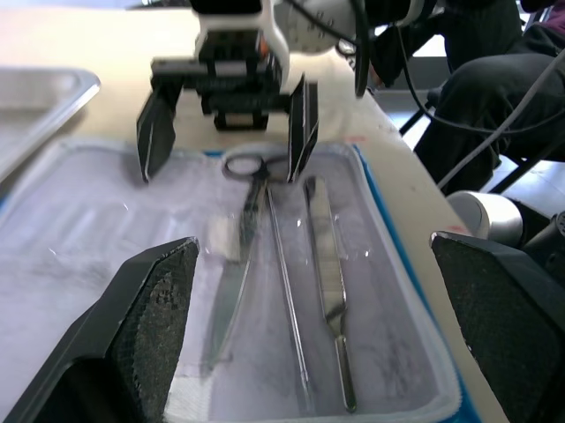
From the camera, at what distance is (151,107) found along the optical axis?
0.670ft

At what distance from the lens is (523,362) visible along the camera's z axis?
0.064 metres

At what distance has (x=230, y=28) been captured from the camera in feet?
0.695

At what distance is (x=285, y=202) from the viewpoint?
0.180 meters

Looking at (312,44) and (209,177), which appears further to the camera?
(312,44)

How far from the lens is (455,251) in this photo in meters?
0.089

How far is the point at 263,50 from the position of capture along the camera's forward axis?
211 mm

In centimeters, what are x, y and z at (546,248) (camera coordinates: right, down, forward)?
(20.3, 3.0, 26.5)

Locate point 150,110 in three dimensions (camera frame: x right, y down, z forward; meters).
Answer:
(-0.077, -0.058, 0.202)

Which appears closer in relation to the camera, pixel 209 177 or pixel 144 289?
pixel 144 289

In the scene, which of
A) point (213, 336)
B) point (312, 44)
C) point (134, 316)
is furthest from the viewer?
point (312, 44)

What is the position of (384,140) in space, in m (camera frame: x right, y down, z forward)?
(0.072, -0.050, 0.248)

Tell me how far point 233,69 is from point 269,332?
157mm

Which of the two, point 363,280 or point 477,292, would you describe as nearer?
point 477,292

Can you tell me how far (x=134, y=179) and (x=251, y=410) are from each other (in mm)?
144

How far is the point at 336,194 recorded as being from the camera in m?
0.183

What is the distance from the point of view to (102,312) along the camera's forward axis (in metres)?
0.061

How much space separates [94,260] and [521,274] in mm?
151

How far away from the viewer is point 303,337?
4.70 inches

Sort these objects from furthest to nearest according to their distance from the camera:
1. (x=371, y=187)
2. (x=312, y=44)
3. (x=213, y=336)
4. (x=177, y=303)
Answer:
(x=312, y=44) > (x=371, y=187) > (x=213, y=336) > (x=177, y=303)

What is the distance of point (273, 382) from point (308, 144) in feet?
0.394

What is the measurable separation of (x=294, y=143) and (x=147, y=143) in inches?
3.19
